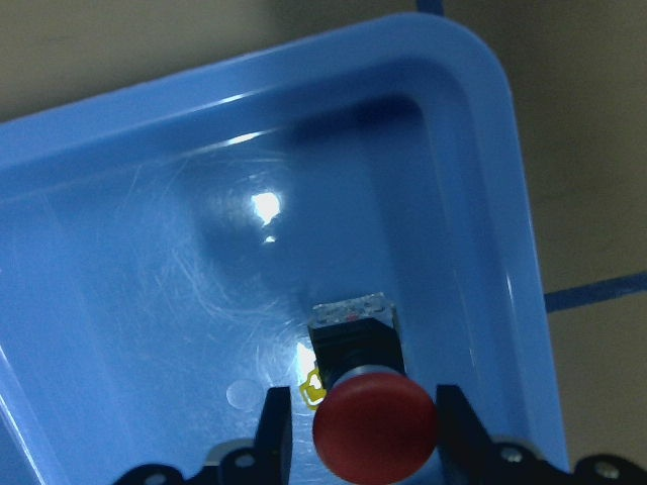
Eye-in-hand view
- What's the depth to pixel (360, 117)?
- Roughly 19.3 centimeters
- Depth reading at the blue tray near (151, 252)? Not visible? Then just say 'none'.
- Roughly 20.6 centimeters
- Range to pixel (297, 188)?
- Roughly 20.1 centimeters
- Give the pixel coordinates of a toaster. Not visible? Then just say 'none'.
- none
